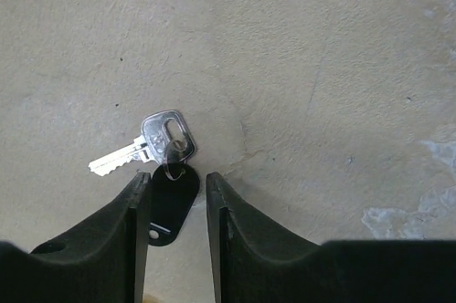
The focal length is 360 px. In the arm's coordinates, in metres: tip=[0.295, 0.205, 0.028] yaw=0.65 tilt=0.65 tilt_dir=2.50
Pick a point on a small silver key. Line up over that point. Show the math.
Small silver key: at (149, 146)
Spot straight below the gripper: (184, 168)
Error right in the picture ≈ -0.017 m
Error up in the picture ≈ 0.009 m
Picture right, in the arm's axes = (cos(yaw), sin(yaw)) = (cos(0.65), sin(0.65)) = (0.796, 0.605)
Picture up, in the arm's axes = (-sin(yaw), cos(yaw)) = (-0.605, 0.796)
Move = error right · picture right + error up · picture up = -0.017 · (0.796, 0.605) + 0.009 · (-0.605, 0.796) = (-0.019, -0.003) m
Target = tip + move = (0.295, 0.205) + (-0.019, -0.003) = (0.276, 0.202) m
Length of the move = √((-0.019)² + (-0.003)²) = 0.019 m
Lined up before the move (within 0.02 m)? 0.019 < 0.02, so yes
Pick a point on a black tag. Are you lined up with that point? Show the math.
Black tag: at (173, 196)
Spot straight below the gripper: (184, 168)
Error right in the picture ≈ -0.006 m
Error up in the picture ≈ -0.014 m
Picture right, in the arm's axes = (cos(yaw), sin(yaw)) = (cos(0.65), sin(0.65)) = (0.796, 0.605)
Picture up, in the arm's axes = (-sin(yaw), cos(yaw)) = (-0.605, 0.796)
Move = error right · picture right + error up · picture up = -0.006 · (0.796, 0.605) + (-0.014) · (-0.605, 0.796) = (0.004, -0.015) m
Target = tip + move = (0.295, 0.205) + (0.004, -0.015) = (0.299, 0.190) m
Length of the move = √(0.004² + (-0.015)²) = 0.016 m
Lined up (within 0.02 m)? 0.016 < 0.02, so yes
